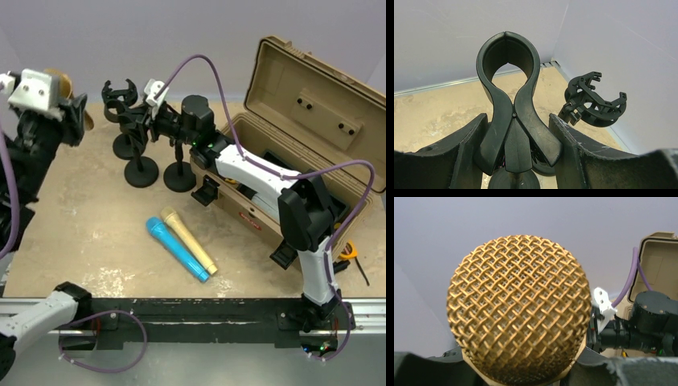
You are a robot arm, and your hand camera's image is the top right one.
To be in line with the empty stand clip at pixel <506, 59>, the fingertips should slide 0.4 inches left.
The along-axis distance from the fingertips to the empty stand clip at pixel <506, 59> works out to 1.6 inches.
